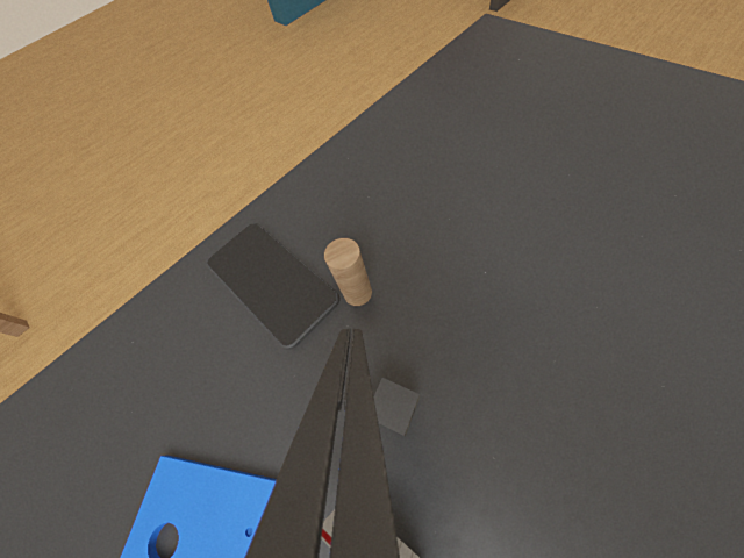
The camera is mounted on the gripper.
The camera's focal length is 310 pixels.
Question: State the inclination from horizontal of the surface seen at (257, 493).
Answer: Roughly 0 deg.

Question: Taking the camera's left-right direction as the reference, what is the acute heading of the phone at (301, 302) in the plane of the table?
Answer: Roughly 43 deg.

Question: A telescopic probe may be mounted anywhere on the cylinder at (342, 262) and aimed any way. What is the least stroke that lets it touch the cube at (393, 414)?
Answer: Roughly 8 centimeters.

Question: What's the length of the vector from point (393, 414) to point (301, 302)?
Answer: Roughly 14 centimeters.

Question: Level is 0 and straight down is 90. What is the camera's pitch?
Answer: Roughly 62 deg.

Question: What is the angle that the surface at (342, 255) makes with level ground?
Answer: Roughly 0 deg.

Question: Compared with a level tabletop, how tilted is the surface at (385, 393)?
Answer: Roughly 0 deg.

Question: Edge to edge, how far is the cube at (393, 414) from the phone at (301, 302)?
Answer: Roughly 9 centimeters.

